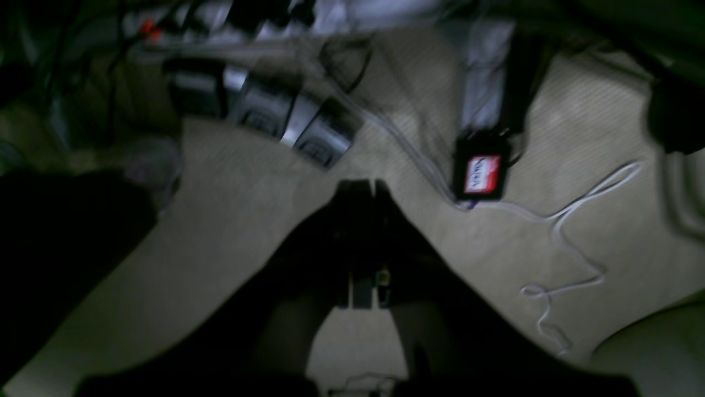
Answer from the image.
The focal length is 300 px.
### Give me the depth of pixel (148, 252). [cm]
32.4 centimeters

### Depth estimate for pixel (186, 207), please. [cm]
29.2 centimeters

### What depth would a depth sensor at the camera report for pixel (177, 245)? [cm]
31.8 centimeters

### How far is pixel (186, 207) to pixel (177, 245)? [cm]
5.4 centimeters

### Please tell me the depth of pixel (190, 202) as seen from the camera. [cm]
28.9 centimeters

